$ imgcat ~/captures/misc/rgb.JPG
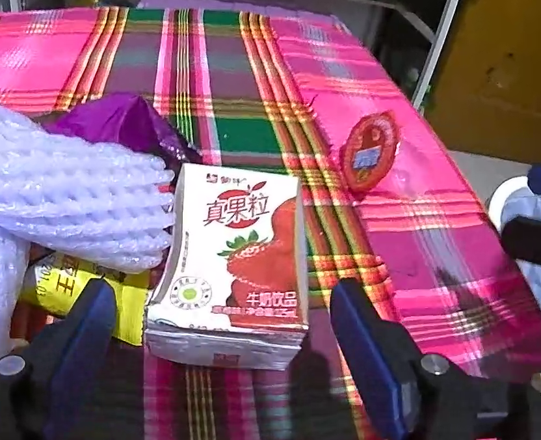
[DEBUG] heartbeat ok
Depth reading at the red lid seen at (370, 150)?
It's 20.4 centimeters away.
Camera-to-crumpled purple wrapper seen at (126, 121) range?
Estimated at 16.0 centimeters.
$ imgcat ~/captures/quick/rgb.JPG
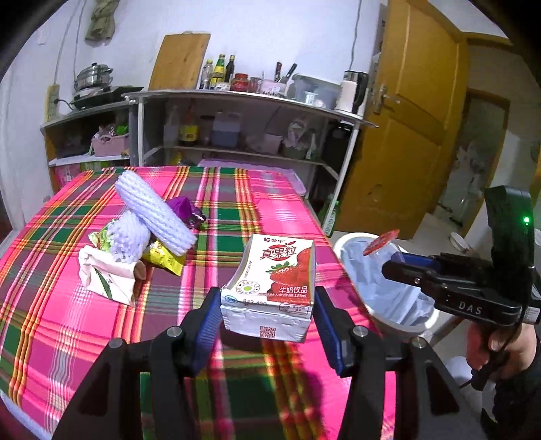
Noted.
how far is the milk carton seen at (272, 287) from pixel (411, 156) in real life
Straight line: 141.7 centimeters.
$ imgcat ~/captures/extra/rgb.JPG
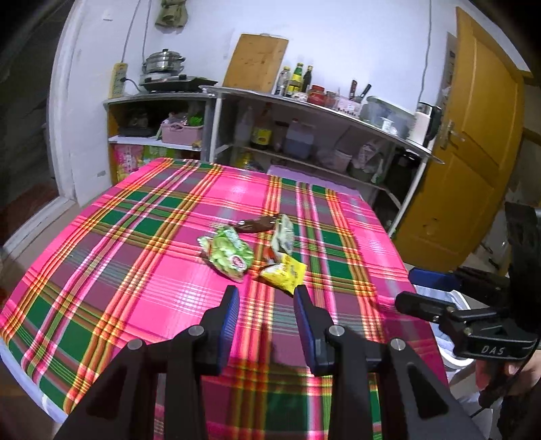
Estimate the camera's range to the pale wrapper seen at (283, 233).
That's 30.8 centimeters.
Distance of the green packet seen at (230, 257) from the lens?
Its depth is about 23.0 centimeters.
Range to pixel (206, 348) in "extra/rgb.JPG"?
Maybe 7.0 centimeters.
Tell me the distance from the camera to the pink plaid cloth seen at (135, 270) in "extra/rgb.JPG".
Maybe 20.8 centimeters.
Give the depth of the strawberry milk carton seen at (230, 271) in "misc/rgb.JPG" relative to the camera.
Roughly 13.5 centimeters.
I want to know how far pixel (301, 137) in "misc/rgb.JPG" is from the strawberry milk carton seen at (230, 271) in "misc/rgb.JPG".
About 13.9 centimeters, straight-line.
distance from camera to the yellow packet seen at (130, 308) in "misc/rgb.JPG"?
14.2 centimeters.
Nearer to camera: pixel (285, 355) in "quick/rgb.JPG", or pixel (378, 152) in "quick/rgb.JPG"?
Going with pixel (285, 355) in "quick/rgb.JPG".
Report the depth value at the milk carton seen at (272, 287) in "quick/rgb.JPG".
About 11.5 centimeters.
